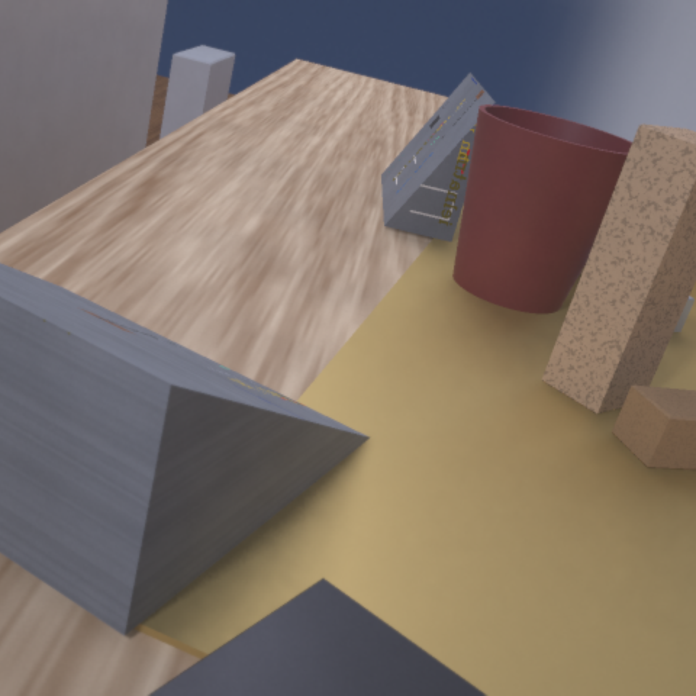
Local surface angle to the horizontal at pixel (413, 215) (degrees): 90 degrees
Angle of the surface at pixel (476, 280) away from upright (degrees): 8 degrees
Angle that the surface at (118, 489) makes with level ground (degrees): 90 degrees
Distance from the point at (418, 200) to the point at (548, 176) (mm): 129 millimetres
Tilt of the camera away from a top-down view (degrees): 66 degrees
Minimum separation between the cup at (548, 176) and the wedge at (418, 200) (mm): 30 millimetres
